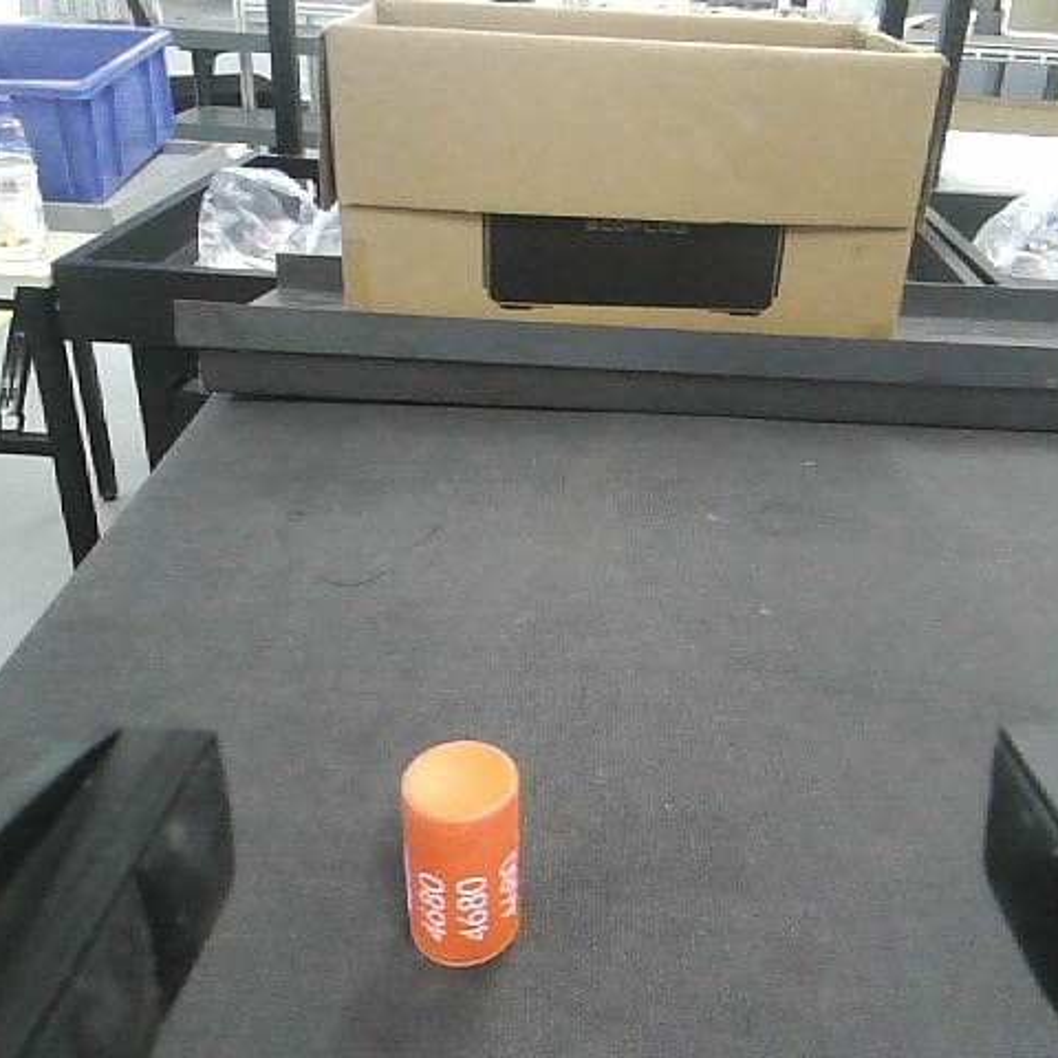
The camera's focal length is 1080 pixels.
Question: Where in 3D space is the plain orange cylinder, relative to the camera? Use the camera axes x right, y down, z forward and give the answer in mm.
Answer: (-54, 118, 416)

